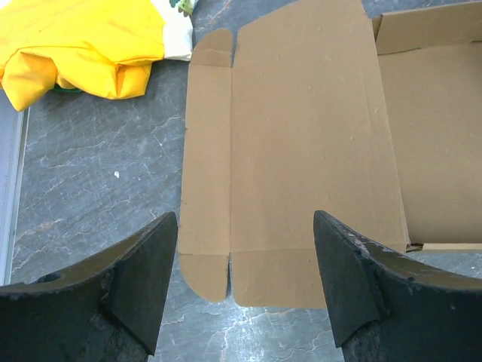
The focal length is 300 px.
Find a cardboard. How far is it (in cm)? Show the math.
Pixel: (288, 139)
Endpoints: (184, 153), (393, 153)
Size in the image = 393 − 184 = 209 px
Physical size ≈ 23.2 cm
Depth = focal length × physical size ÷ size in the image = 300 × 23.2 ÷ 209 = 33.3 cm
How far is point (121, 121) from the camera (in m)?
0.416
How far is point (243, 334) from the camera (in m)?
0.306
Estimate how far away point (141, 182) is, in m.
0.382
